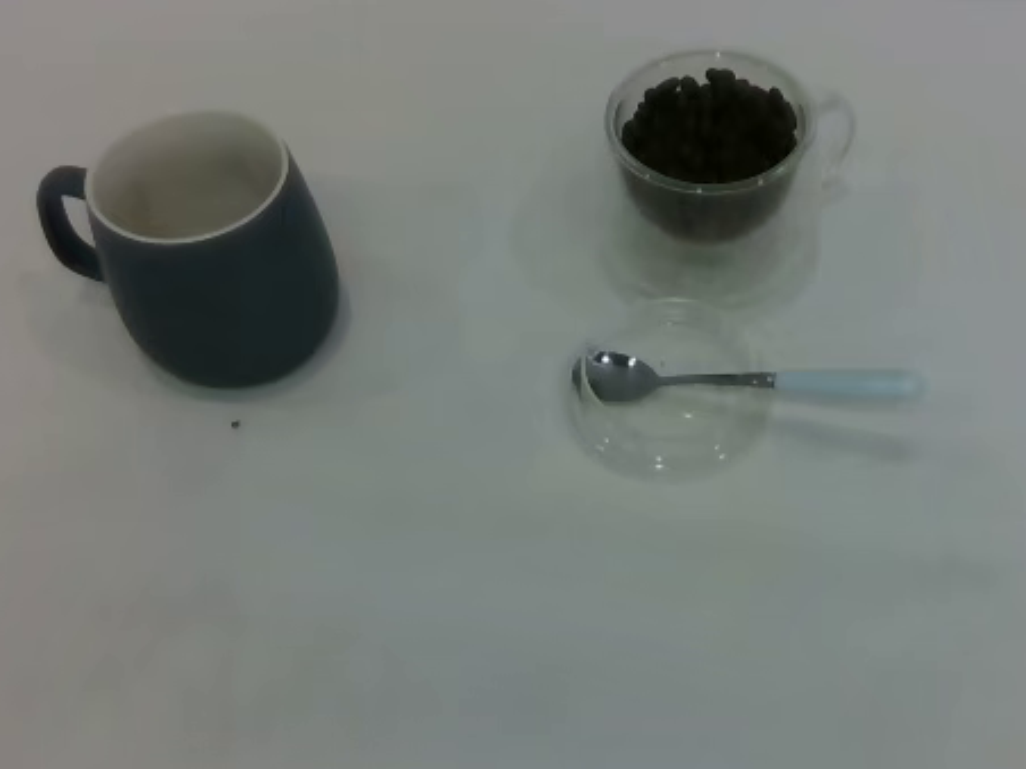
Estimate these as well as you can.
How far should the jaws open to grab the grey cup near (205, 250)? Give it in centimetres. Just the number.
9.2

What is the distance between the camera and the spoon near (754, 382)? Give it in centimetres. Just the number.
59.6

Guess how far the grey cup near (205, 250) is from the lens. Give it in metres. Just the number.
0.535

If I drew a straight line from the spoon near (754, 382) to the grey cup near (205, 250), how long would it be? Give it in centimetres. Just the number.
23.1

